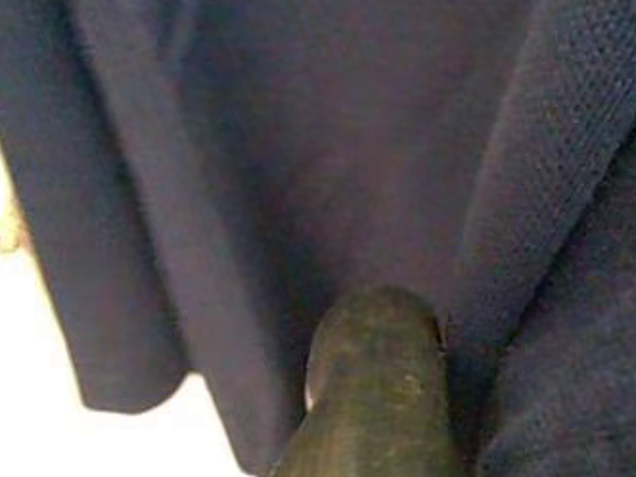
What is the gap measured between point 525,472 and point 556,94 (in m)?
0.032

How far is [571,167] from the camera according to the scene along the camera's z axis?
6.6 centimetres

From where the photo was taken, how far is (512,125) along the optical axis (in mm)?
71

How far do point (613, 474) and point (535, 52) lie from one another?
3.6 centimetres

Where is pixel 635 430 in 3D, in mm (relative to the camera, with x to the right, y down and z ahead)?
(24, 14, 55)

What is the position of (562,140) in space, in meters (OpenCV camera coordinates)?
(0.021, -0.008, 0.065)

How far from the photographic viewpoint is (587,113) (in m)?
0.064

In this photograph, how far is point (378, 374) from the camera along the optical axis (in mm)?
70

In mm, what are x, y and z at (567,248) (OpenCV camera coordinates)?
(24, 1, 71)

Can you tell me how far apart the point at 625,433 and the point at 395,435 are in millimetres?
18

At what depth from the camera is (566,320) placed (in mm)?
69

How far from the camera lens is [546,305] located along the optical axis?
0.239ft

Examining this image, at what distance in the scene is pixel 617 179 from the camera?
0.067 m

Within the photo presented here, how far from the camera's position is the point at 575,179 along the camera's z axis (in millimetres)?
66

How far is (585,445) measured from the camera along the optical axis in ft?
0.192
